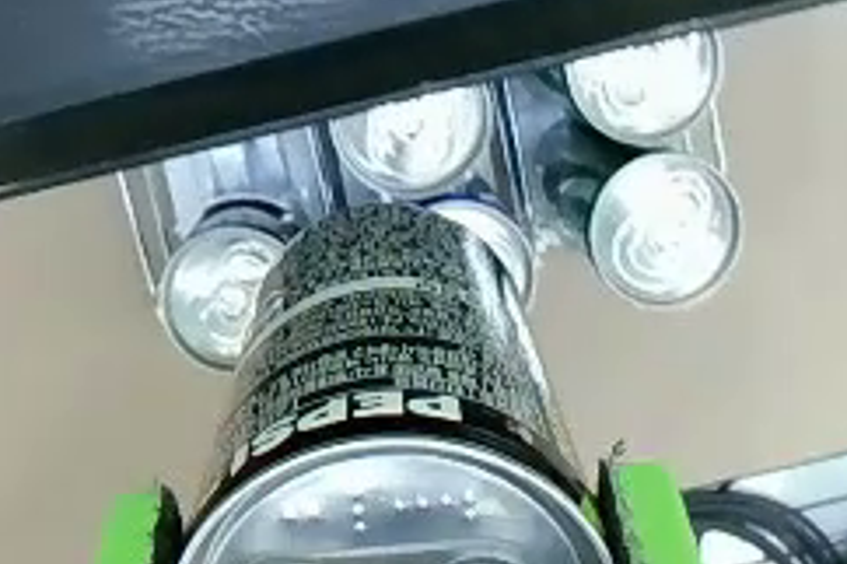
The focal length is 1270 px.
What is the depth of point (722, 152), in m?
0.540
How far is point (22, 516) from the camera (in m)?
0.584
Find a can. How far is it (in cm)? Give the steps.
Position in the image: (411, 148)
Endpoints: (344, 163), (487, 131)
Apparent size = sqrt((487 - 344)^2 + (163 - 131)^2) = 147 px
Physical size: about 4.7 cm
Depth = focal length * physical size / apparent size = 1270 * 4.7 / 147 = 40.6 cm
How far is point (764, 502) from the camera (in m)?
0.714
